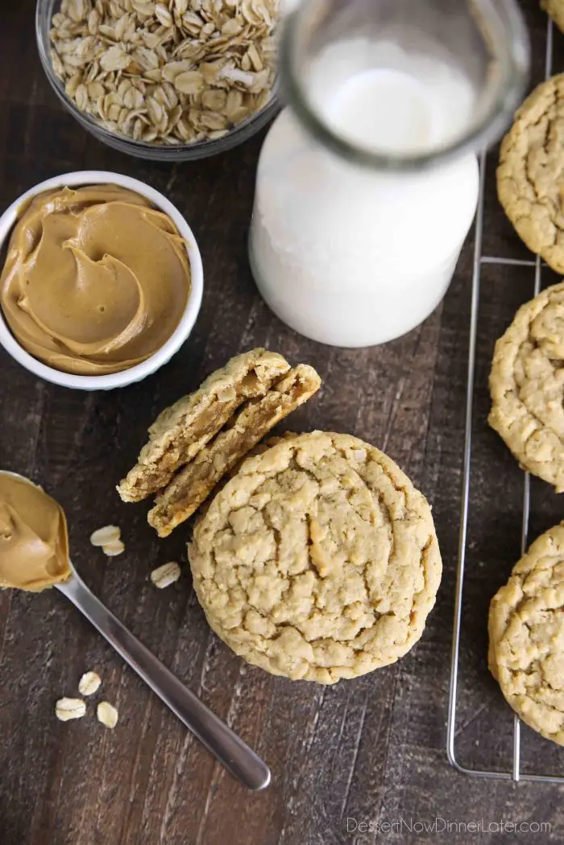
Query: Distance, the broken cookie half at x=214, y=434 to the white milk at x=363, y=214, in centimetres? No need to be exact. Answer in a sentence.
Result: The distance of the broken cookie half at x=214, y=434 from the white milk at x=363, y=214 is about 10 centimetres.
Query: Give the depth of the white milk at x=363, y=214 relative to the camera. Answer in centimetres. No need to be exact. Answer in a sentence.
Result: The white milk at x=363, y=214 is at a depth of 35 centimetres.
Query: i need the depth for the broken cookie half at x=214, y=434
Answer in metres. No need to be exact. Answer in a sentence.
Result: Along the camera's viewing axis, the broken cookie half at x=214, y=434 is 0.42 metres out.
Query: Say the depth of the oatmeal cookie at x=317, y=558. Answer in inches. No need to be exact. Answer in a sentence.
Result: The oatmeal cookie at x=317, y=558 appears at a camera distance of 16 inches.
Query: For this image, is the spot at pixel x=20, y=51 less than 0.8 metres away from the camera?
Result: yes
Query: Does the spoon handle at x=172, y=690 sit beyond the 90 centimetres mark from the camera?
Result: no
